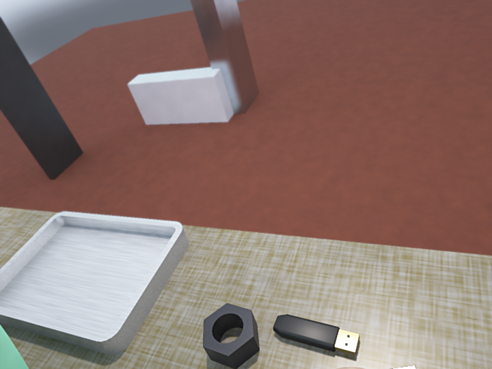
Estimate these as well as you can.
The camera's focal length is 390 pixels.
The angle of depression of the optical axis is 36°.
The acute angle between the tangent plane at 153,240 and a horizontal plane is 0°.
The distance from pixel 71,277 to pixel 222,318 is 15.6 cm.
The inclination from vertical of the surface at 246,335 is 89°.
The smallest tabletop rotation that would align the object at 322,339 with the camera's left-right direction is 24°.
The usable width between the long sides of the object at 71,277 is 10.1 cm.
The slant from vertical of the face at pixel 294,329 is 90°.
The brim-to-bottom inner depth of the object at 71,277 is 1.2 cm.
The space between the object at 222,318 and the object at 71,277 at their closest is 5.6 cm.
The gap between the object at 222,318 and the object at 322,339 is 1.1 cm.
